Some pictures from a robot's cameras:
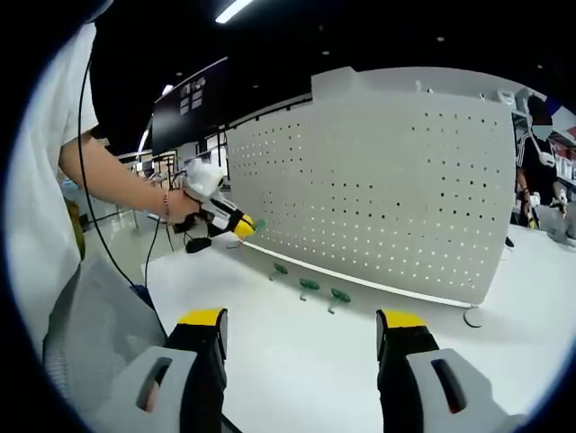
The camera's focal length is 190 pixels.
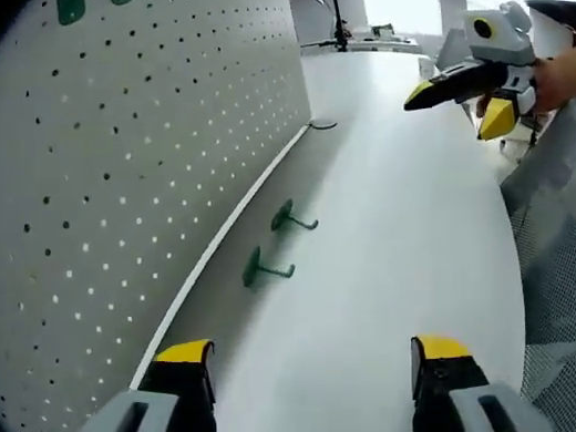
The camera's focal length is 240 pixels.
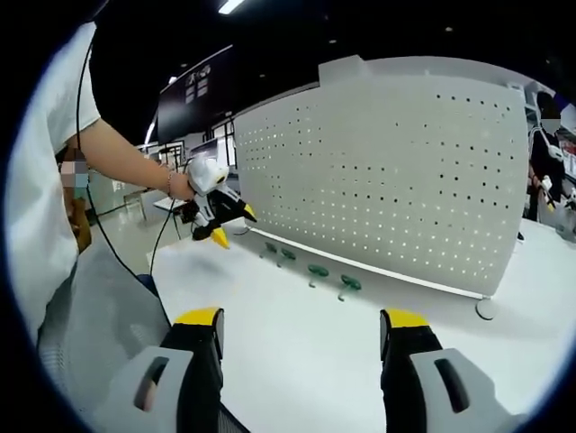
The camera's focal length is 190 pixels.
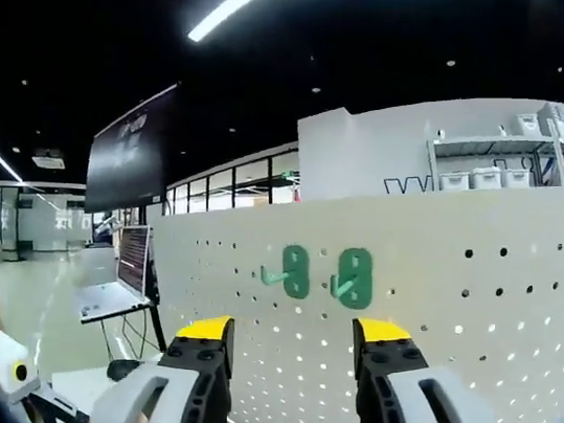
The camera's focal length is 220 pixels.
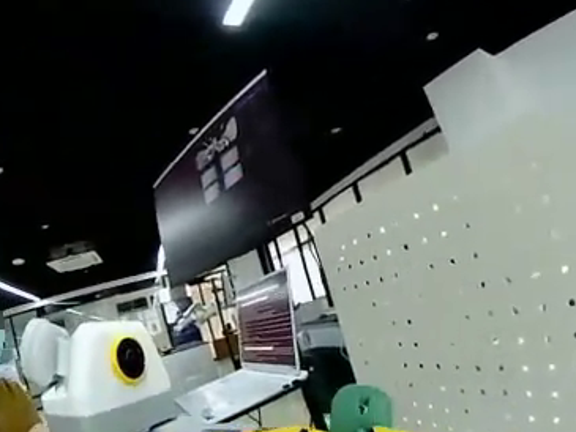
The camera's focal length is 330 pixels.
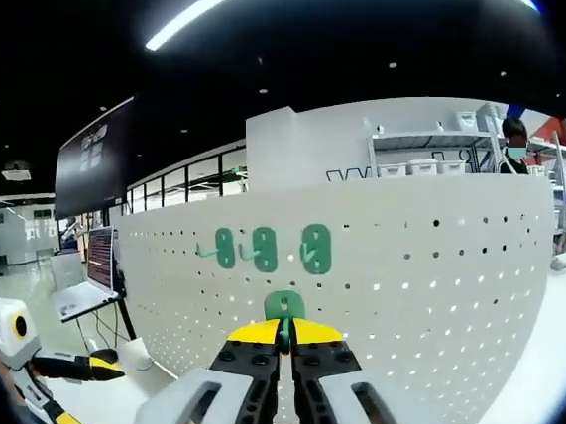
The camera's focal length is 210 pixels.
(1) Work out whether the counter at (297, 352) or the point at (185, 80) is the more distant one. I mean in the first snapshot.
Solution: The point at (185, 80), by depth.
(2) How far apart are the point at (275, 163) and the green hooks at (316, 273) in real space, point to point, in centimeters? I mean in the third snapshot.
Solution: Roughly 27.6 centimeters in a straight line.
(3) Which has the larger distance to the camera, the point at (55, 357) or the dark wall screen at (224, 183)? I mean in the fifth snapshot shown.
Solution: That would be the dark wall screen at (224, 183).
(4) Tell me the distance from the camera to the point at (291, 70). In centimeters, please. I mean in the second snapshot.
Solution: Depth: 36.7 centimeters.
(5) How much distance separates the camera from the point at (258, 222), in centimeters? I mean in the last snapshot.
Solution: That's 20.3 centimeters.
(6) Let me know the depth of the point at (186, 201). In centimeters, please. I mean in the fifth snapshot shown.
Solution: I'd estimate 90.6 centimeters.
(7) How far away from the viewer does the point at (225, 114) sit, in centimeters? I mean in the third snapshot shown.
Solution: That's 61.7 centimeters.
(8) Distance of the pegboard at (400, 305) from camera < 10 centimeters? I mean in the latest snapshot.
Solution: No.
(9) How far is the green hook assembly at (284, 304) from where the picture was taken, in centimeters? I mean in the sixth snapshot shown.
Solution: Estimated at 12.1 centimeters.
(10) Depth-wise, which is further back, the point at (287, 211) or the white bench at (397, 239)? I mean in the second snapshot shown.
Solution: Farther: the point at (287, 211)
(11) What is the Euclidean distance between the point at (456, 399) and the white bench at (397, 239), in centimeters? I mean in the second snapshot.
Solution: roughly 19.8 centimeters
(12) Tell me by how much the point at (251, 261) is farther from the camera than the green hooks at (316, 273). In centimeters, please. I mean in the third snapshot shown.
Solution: The gap is 6.0 centimeters.
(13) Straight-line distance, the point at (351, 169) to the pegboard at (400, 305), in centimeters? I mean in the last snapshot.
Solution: About 246.0 centimeters, straight-line.
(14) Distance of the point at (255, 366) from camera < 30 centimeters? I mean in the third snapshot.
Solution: Yes.
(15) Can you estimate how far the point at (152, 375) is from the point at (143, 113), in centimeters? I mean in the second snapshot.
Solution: Around 19.5 centimeters.
